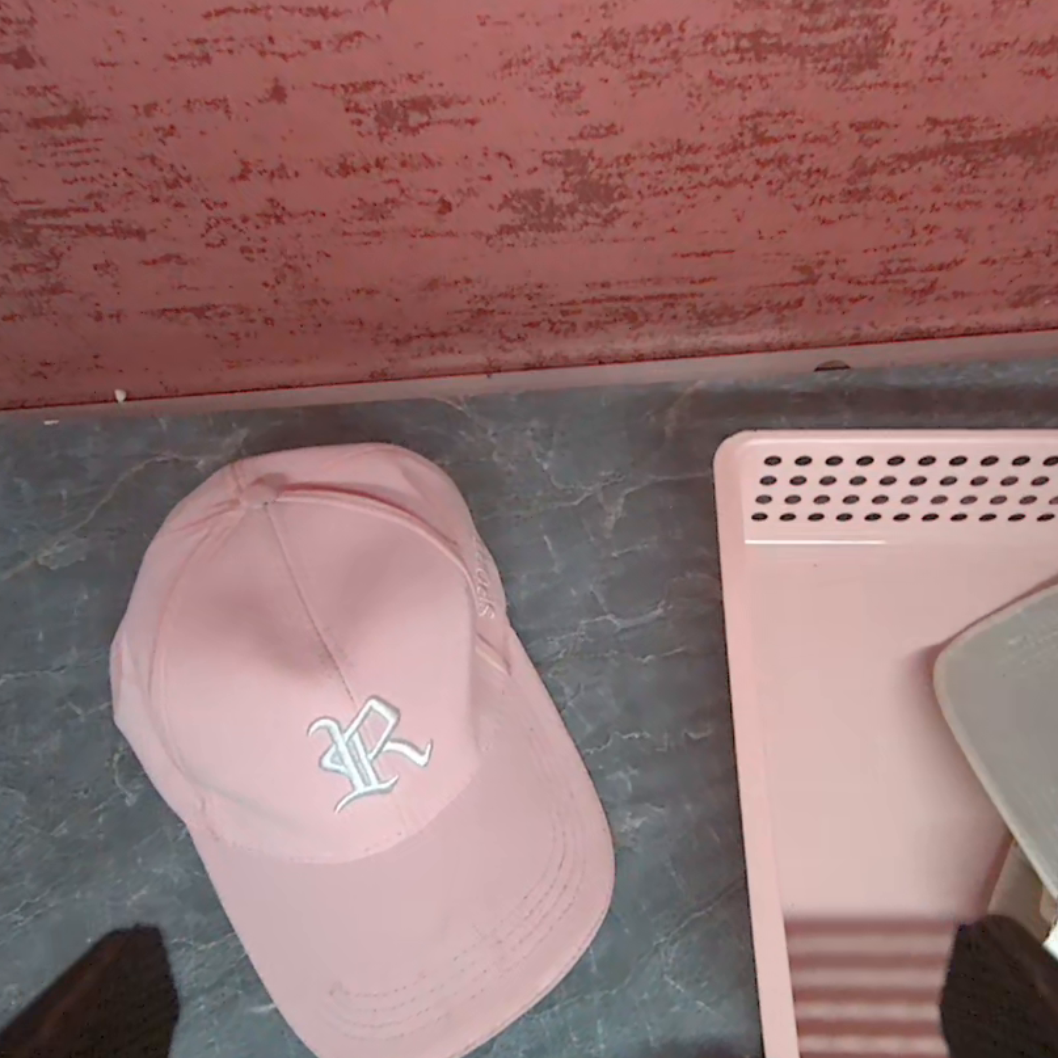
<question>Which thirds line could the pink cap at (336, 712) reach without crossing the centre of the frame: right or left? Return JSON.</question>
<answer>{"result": "left"}</answer>
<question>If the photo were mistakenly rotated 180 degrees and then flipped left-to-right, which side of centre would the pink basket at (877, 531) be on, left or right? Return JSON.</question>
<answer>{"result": "right"}</answer>
